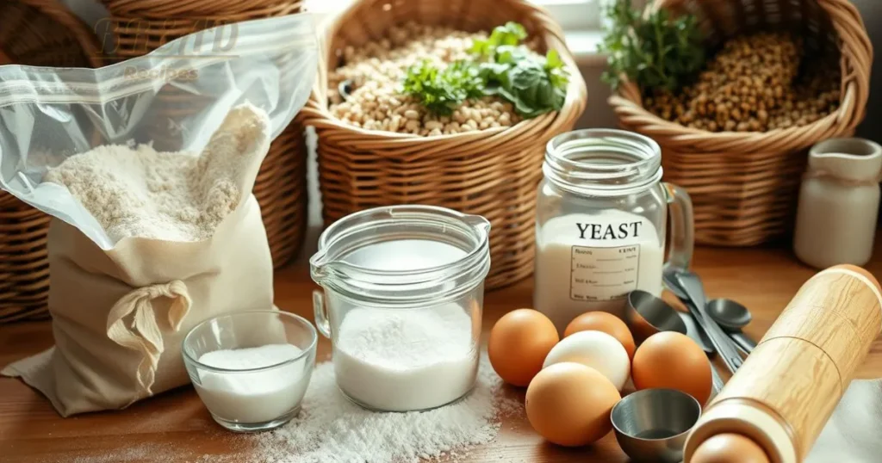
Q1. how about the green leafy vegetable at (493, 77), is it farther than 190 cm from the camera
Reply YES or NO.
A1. NO

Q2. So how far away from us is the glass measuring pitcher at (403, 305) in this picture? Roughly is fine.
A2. 98 cm

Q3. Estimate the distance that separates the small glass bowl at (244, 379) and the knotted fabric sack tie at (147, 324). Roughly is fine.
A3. 7 cm

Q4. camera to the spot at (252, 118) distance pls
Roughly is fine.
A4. 101 cm

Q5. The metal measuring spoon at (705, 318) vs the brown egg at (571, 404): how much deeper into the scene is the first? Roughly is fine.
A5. 15 cm

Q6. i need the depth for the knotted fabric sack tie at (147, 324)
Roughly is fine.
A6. 98 cm

